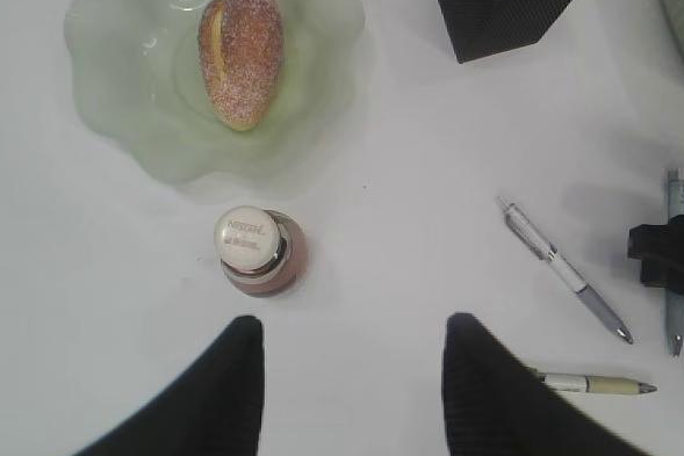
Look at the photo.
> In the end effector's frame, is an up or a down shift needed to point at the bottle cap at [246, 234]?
down
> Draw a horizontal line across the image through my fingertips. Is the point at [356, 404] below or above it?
Below
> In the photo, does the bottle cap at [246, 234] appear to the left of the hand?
Yes
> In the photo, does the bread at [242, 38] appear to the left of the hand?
Yes
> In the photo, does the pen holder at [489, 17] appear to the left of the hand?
No
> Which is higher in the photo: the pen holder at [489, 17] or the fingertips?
The pen holder at [489, 17]
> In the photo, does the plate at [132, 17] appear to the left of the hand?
Yes
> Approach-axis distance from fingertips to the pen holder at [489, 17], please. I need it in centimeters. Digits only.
32.6
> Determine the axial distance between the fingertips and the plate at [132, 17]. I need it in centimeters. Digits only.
37.8
